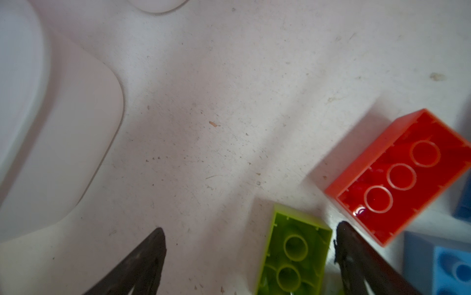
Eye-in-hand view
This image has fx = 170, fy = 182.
Suppose a calibration error shifted a marker from the studs-up blue brick @ (424, 258) to the on-edge lime green brick @ (298, 241). In which direction is the shift, right or left? left
With the photo rotated by one half turn, is the on-edge lime green brick @ (298, 241) to the left or right of the studs-up blue brick @ (424, 258)? right
